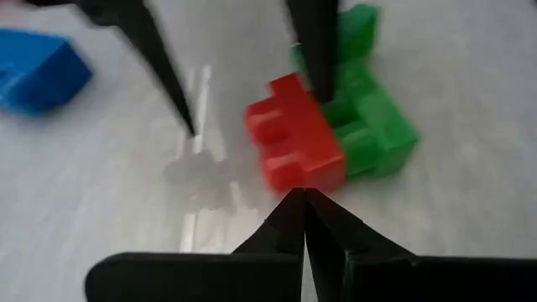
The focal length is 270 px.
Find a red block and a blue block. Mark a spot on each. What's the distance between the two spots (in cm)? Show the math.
Red block: pixel (303, 155), depth ≈ 12.9 cm
Blue block: pixel (45, 74), depth ≈ 18.2 cm
Offset across the image ≈ 17.7 cm
Depth offset = 18.2 - 12.9 = 5.3 cm
Straight-line distance = √(offset across the image² + depth offset²) = √(17.7² + 5.3²) = 18.5 cm
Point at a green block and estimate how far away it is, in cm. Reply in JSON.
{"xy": [375, 133], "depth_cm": 13.4}
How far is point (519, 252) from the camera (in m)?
0.128
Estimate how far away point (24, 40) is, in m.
0.190
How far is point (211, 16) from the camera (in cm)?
25.0
